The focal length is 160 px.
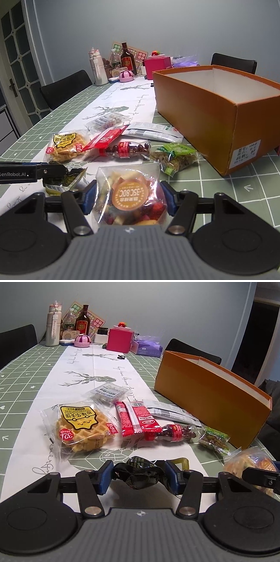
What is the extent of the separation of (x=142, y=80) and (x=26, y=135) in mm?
670

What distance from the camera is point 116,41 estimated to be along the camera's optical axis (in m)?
1.021

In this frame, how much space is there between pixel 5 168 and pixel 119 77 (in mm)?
908

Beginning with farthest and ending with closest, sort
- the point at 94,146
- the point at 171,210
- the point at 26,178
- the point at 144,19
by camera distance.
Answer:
the point at 144,19, the point at 94,146, the point at 26,178, the point at 171,210

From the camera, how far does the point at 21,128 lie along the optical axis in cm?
171.5

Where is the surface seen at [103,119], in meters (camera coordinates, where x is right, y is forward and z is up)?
(-0.099, 0.437, 0.056)

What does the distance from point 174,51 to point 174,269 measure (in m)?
1.195

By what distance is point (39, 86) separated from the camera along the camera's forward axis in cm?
144.6

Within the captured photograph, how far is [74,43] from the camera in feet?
3.487

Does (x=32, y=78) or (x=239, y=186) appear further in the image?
(x=32, y=78)

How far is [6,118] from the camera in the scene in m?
1.516

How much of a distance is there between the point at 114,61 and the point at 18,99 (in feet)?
4.756

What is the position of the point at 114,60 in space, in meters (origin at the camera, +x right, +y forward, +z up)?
(-0.182, 1.088, 0.589)

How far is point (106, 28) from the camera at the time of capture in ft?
3.197

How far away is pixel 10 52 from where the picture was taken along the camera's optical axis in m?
1.231

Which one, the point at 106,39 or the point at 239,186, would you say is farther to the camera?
the point at 106,39

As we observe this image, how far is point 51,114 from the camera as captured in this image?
68.1 cm

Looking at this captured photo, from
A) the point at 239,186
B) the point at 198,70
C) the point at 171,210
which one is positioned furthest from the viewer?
the point at 198,70

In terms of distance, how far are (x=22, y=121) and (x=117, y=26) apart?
5.520 feet

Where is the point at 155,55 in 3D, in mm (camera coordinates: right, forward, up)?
(90, 809, 465)

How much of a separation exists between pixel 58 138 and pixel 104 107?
0.882ft

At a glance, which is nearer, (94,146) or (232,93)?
(94,146)

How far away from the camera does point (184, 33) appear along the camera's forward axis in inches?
35.87
